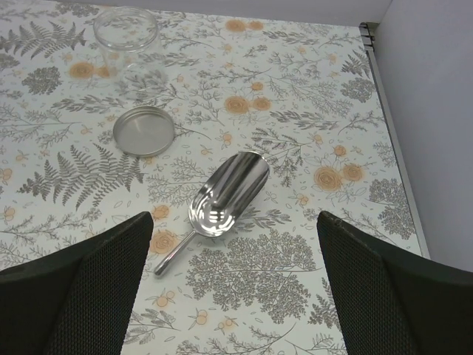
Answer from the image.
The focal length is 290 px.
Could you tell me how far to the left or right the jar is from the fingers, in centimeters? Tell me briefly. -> My estimate is 17 centimeters to the left.
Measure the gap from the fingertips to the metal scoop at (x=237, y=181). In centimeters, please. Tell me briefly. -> 19 centimeters away.
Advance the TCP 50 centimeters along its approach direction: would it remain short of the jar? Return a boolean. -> false
